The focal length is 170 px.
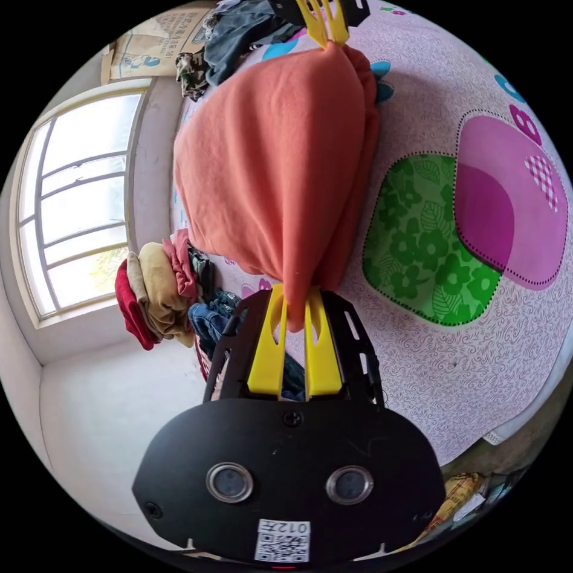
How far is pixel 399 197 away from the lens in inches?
5.18

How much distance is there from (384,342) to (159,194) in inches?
88.97

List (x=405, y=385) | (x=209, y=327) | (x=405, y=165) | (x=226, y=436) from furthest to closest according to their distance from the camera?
(x=209, y=327)
(x=405, y=385)
(x=405, y=165)
(x=226, y=436)

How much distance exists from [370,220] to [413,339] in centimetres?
13.1

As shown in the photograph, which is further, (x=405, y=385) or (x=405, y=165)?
(x=405, y=385)

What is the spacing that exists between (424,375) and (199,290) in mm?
630

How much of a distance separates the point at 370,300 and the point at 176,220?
61.86 inches

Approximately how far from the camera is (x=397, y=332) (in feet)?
0.49

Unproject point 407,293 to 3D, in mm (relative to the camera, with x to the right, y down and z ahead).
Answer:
(117, 6, 140)

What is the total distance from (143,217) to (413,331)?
232.4cm

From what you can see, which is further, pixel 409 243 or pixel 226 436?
pixel 409 243

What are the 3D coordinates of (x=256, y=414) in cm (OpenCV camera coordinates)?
(-1.0, 4.3, 4.7)

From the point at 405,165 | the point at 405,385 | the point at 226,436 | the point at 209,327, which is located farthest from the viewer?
the point at 209,327

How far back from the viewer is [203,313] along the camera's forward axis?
1.293ft

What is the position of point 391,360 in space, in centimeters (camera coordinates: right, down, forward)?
(11.9, 8.3, 16.0)

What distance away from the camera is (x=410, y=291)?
0.14m

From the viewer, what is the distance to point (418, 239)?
0.416ft

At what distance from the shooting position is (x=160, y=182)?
4.468 ft

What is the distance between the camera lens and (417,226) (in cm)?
12.5

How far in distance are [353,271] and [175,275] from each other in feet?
1.99

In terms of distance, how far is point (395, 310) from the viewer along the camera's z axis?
15.0 centimetres

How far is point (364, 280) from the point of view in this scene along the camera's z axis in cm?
17.4

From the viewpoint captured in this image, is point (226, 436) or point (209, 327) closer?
point (226, 436)
